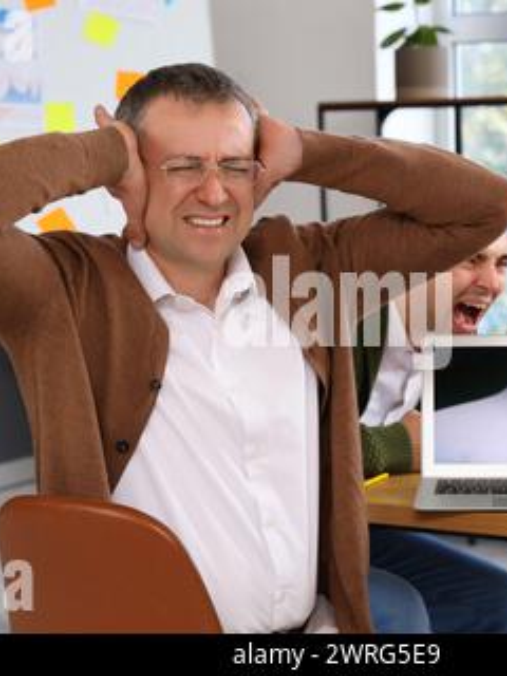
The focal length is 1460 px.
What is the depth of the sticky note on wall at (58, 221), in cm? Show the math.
Edge pixels: (36, 223), (73, 221)
True size ≈ 8.0 cm
Apparent size = √((73 - 36)² + (223 - 221)²) = 37 px
Depth = focal length × true size / apparent size = 1460 × 8.0 / 37 = 315.7 cm
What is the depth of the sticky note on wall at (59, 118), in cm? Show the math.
Edge pixels: (43, 116), (75, 116)
True size ≈ 7.2 cm
Apparent size = 75 - 43 = 32 px
Depth = focal length × true size / apparent size = 1460 × 7.2 / 32 = 328.5 cm
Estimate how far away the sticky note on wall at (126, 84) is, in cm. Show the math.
Edge pixels: (142, 72), (117, 99)
True size ≈ 8.6 cm
Apparent size = √((142 - 117)² + (99 - 72)²) = 37 px
Depth = focal length × true size / apparent size = 1460 × 8.6 / 37 = 339.4 cm
